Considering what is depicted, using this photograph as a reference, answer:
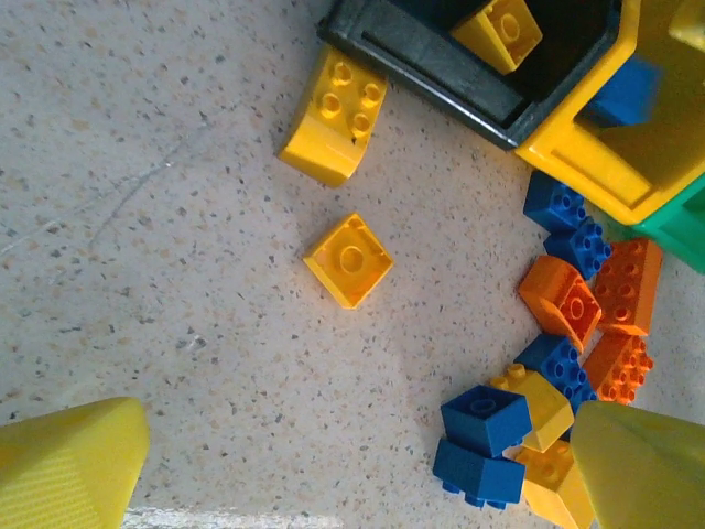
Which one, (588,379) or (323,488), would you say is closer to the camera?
(323,488)

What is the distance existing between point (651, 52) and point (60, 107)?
361 mm

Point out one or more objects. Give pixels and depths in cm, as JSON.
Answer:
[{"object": "small yellow lego", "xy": [349, 259], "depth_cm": 19.3}, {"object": "black bin", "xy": [441, 83], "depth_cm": 19.9}]

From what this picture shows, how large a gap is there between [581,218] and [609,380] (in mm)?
109

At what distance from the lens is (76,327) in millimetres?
149

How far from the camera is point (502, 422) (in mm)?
208

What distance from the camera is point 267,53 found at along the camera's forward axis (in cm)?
19.1

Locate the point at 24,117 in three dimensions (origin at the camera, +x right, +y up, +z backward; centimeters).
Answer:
(-11.2, 5.0, -14.5)

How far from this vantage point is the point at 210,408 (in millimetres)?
170

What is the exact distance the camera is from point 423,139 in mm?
234

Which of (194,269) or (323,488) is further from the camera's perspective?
(323,488)

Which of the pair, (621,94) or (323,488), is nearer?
(323,488)

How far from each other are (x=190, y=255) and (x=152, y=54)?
80mm

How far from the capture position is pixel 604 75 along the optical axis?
7.95 inches

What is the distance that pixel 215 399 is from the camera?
17.1 centimetres

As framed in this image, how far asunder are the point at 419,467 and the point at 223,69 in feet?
0.69

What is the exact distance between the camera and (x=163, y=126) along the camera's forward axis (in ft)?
0.55

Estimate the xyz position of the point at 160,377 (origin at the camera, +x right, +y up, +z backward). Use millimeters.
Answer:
(-73, -43, -161)
